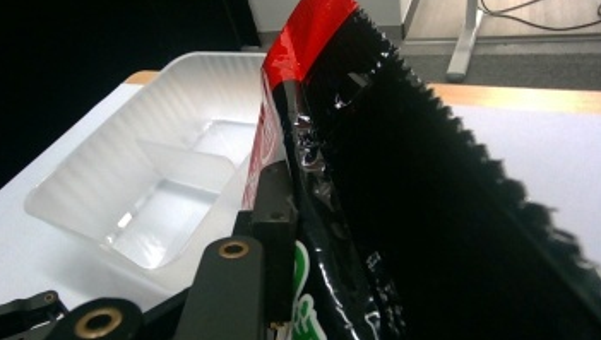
Tell me whether pixel (50,67) is closer to the camera than the tray at (89,188).
no

What is the distance between the tray at (89,188) and pixel (67,67), measured point to point? No need to be exact.
approximately 33 inches

camera to pixel (334,245) distance pls
No need to be exact.
approximately 3 inches

distance camera pixel (7,43)
No need to be exact.
approximately 34 inches

From where the camera stands, is pixel (91,38) or pixel (201,19) closer?
pixel (91,38)

